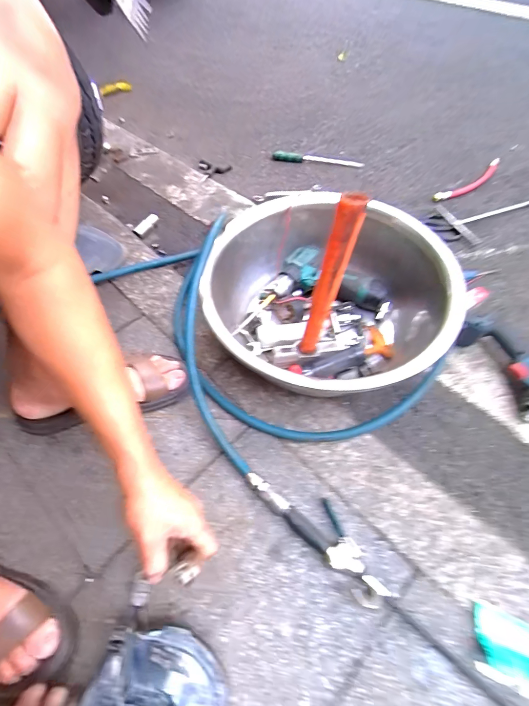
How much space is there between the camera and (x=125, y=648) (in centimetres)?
35.2

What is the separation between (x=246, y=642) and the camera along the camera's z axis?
1.344 feet

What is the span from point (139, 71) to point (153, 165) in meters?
0.751

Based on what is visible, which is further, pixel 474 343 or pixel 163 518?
pixel 474 343

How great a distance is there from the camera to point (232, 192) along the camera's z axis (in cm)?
92.9

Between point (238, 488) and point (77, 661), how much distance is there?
0.860ft

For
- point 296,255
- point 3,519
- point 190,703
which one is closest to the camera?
point 190,703

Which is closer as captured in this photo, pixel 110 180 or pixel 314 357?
pixel 314 357

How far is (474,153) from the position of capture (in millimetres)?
1042

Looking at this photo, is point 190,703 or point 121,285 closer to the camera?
point 190,703

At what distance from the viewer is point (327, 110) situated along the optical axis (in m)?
1.228

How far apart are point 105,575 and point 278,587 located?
22.8 centimetres

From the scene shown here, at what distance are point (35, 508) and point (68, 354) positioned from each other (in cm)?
30.2

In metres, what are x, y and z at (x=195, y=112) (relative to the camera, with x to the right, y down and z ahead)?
(-0.250, -0.873, 1.226)

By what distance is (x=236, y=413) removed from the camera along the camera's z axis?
56.0 centimetres

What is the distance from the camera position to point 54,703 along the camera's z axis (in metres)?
0.332

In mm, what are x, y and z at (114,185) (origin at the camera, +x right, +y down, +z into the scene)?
(-412, -461, 933)

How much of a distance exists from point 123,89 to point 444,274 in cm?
137.4

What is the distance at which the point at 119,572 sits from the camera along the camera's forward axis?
0.446 m

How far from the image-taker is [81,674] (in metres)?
0.385

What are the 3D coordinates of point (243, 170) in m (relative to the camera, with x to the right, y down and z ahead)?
(-0.061, -0.535, 0.991)

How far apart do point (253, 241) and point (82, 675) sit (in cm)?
69.2

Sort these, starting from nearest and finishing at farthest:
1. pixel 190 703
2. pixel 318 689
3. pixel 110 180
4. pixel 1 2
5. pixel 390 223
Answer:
pixel 1 2
pixel 190 703
pixel 318 689
pixel 390 223
pixel 110 180
